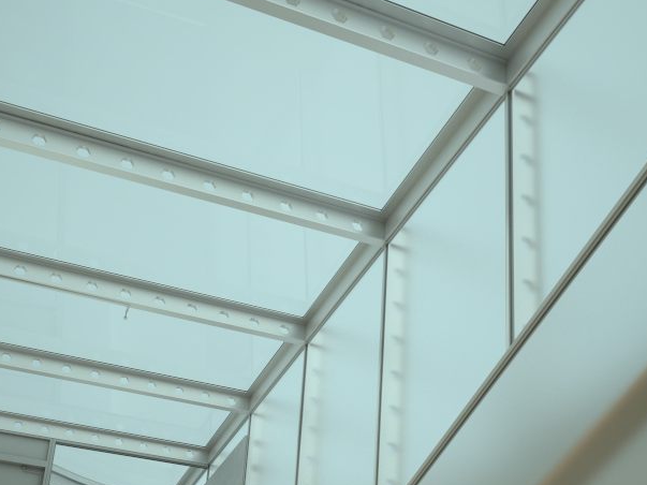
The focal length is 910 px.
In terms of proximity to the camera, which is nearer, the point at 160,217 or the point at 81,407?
the point at 160,217

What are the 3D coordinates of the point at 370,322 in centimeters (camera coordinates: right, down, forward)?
(37, 61, 743)

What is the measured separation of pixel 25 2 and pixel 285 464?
428 centimetres

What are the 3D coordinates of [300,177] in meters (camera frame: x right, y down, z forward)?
(-0.17, -0.45, 7.36)

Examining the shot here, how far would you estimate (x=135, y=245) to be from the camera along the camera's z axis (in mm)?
8052

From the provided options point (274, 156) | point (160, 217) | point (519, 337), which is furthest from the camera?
point (160, 217)

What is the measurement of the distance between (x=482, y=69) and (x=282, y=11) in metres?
1.31

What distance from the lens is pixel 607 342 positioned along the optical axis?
164cm

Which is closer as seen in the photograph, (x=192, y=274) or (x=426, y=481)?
(x=426, y=481)

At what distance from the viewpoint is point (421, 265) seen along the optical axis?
22.3ft

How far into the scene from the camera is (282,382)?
9.32m

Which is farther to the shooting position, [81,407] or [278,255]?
[81,407]

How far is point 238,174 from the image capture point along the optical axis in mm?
7306

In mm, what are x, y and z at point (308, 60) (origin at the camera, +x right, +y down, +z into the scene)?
(-95, -1071, 6470)

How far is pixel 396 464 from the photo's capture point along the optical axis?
20.1 ft

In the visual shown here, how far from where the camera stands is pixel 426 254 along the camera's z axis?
678 centimetres

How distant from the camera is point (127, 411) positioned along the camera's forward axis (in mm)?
10717

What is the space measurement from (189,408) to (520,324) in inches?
245

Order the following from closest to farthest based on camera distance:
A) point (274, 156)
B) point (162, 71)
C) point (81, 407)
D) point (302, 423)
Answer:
point (162, 71), point (274, 156), point (302, 423), point (81, 407)

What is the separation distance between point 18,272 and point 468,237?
4236 mm

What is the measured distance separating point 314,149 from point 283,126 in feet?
1.02

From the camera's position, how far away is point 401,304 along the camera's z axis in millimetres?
6932

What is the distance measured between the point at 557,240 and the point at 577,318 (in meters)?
3.46
